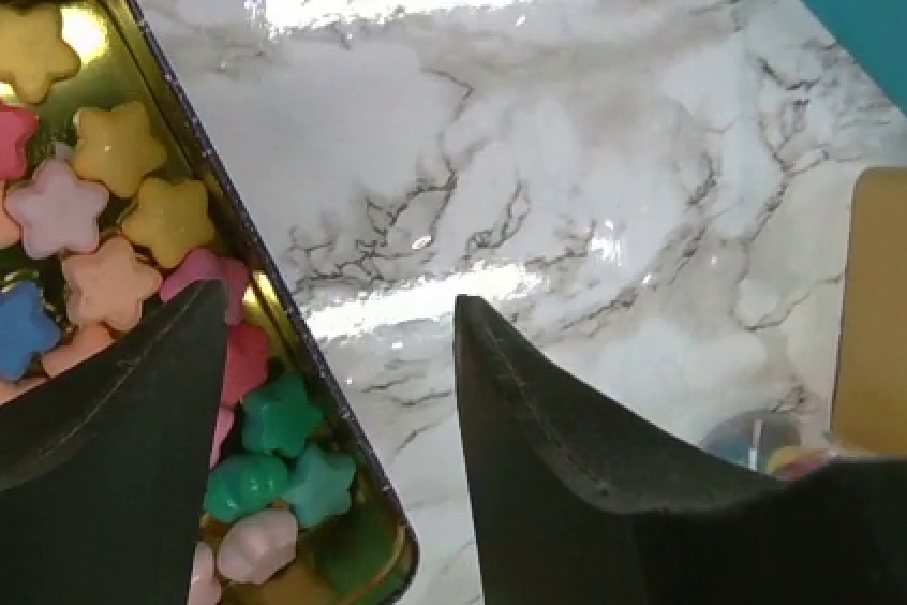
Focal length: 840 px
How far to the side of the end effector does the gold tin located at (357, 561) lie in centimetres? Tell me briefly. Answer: 0.3 cm right.
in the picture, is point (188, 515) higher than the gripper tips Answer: No.
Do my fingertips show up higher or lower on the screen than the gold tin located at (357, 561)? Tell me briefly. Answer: In the image, the fingertips appear higher than the gold tin located at (357, 561).
